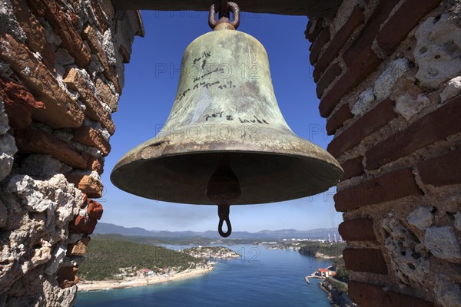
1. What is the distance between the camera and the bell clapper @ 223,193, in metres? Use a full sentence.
The range from the camera to the bell clapper @ 223,193 is 0.810 meters.
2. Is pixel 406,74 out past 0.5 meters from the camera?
Yes.
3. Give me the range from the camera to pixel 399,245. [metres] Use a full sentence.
From the look of it, pixel 399,245 is 0.784 meters from the camera.
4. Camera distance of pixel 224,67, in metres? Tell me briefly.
Along the camera's viewing axis, pixel 224,67 is 0.836 meters out.
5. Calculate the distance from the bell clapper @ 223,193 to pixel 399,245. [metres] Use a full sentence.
The actual distance between the bell clapper @ 223,193 and pixel 399,245 is close to 0.397 meters.
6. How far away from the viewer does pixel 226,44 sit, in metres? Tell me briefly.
Looking through the camera, pixel 226,44 is about 0.848 meters away.
